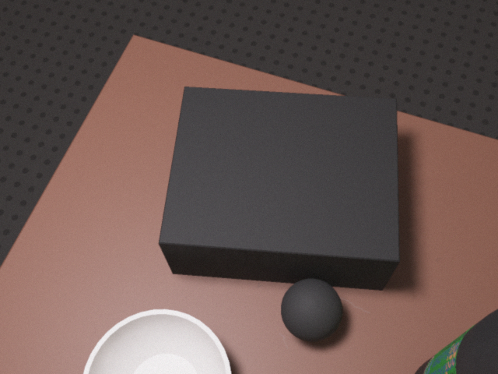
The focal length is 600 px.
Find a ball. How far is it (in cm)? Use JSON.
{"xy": [311, 310], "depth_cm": 39.7}
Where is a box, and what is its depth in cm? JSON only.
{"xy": [284, 188], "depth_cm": 40.9}
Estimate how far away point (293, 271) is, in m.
0.422
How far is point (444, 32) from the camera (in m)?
1.304
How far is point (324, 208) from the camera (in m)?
0.402
